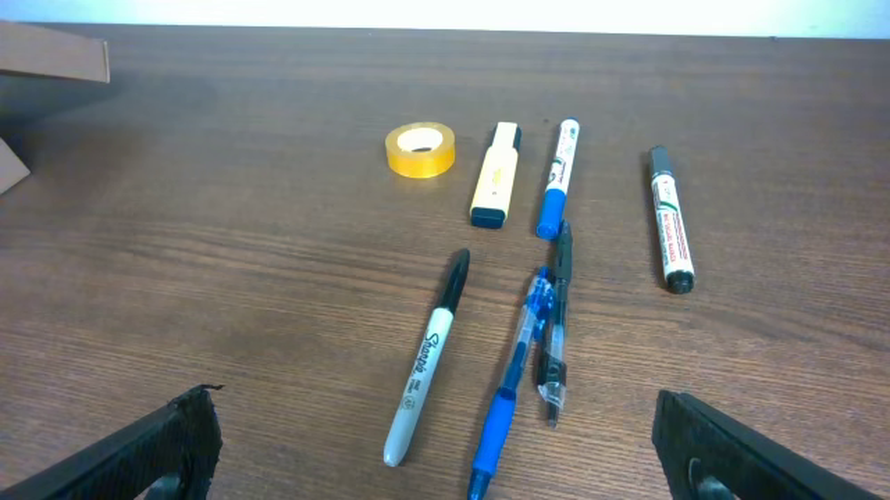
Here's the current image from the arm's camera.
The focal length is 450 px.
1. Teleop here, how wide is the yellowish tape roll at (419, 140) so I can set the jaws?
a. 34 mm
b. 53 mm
b.
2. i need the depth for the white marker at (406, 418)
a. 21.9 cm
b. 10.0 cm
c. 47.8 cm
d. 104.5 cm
a.
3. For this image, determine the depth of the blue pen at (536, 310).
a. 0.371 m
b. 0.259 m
b.
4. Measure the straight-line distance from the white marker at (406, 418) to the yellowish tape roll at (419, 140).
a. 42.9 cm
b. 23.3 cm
b.
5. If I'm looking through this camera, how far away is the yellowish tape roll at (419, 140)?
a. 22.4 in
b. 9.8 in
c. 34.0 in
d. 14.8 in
d.
